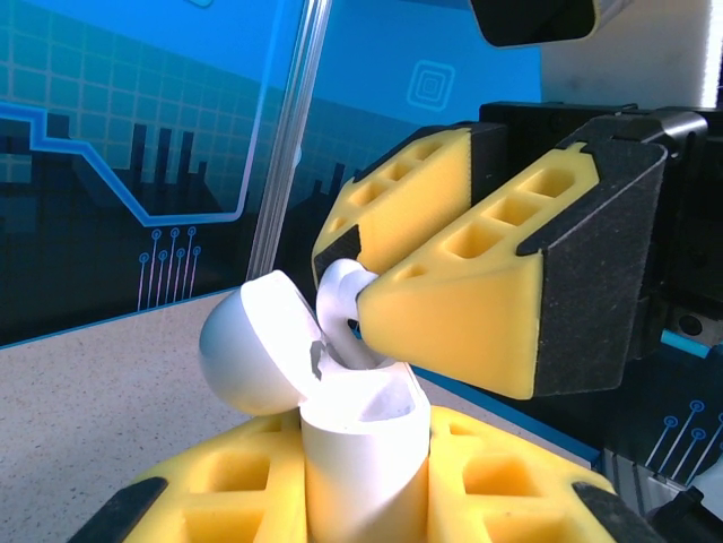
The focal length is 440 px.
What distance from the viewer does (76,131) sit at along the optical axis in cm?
55.6

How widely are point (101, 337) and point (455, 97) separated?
66.8 cm

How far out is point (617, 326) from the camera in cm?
9.8

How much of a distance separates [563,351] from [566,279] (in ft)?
0.057

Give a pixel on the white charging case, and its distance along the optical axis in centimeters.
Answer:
[364,454], 6.2 centimeters

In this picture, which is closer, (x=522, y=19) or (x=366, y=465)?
(x=366, y=465)

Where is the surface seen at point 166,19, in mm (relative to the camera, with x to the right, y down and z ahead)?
(-270, -348, 603)

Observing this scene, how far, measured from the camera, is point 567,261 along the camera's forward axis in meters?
0.083

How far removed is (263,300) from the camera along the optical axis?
0.227ft

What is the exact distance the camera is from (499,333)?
8.7cm

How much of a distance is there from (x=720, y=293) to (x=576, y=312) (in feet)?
0.153

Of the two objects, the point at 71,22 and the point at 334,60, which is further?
the point at 334,60

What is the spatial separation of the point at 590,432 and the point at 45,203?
0.867 m

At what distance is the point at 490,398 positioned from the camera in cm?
77.2

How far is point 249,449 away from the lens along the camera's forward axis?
0.230 feet

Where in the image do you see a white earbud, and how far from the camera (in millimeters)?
(340, 299), 101 millimeters

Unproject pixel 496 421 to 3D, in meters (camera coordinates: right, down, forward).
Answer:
(0.215, 0.239, 0.697)

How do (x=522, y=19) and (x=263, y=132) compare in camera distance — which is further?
(x=263, y=132)

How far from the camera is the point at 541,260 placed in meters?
0.080
